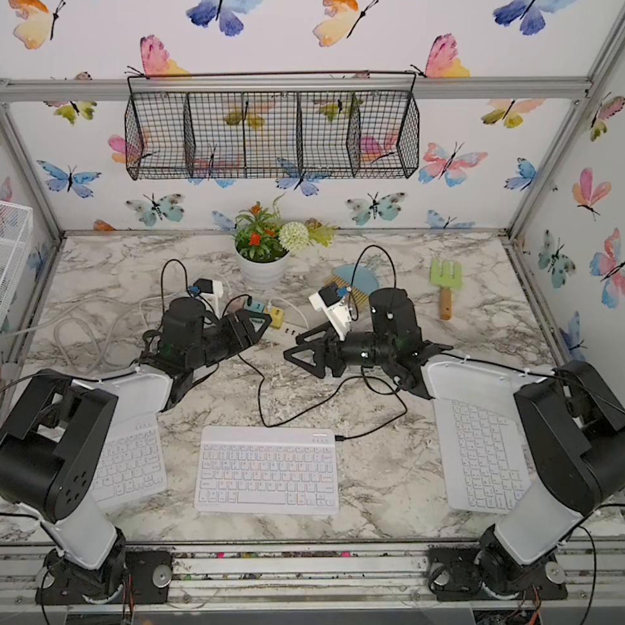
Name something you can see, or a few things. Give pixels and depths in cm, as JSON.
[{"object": "potted artificial plant", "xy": [263, 245], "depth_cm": 100.6}]
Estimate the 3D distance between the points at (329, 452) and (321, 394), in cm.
11.8
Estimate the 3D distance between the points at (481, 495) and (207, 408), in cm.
50.9
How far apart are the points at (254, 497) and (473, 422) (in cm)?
43.2
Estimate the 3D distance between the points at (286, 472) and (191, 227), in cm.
67.5
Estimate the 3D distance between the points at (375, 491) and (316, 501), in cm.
10.7
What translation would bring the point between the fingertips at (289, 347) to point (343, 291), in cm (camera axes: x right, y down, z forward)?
8.6, -10.1, -6.7
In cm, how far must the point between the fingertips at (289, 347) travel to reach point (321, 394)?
16.0
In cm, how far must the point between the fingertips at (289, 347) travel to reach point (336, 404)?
17.6
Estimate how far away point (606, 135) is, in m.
0.95
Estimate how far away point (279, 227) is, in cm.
102.7
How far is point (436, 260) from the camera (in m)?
1.18
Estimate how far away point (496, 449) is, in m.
0.88
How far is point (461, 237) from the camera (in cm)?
123.3
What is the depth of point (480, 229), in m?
1.26
